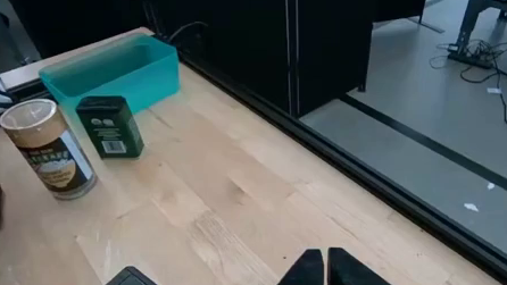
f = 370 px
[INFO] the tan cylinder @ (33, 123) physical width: 2.2 inches
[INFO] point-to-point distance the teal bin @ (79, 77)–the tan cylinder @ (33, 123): 9.1 inches
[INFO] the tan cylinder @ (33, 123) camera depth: 15.8 inches
